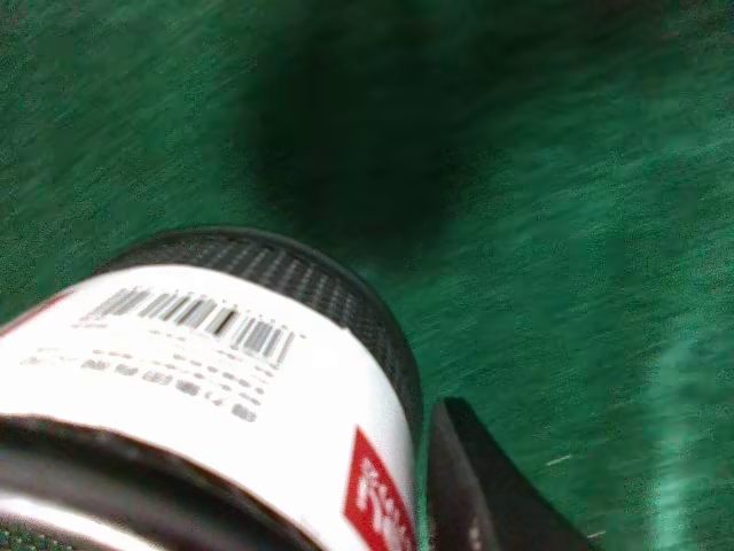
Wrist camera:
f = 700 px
Does the spot at (x=41, y=216) sit beyond the 9 centimetres mark from the camera?
yes
Range to the spot at (x=656, y=207)?
20 centimetres
What's the depth of the spot at (x=575, y=416) in this frame?
23 centimetres
Give the 3D distance separating the spot at (x=41, y=216) and the spot at (x=575, y=416).
19 centimetres
Camera-to-spot at (x=387, y=100) range?
20 centimetres
depth from camera for the spot at (x=580, y=389)
22 centimetres
Need depth of the spot at (x=645, y=425) from the camera.
22 centimetres
Distance from the spot at (x=645, y=425) to the spot at (x=387, y=100)?
13 centimetres
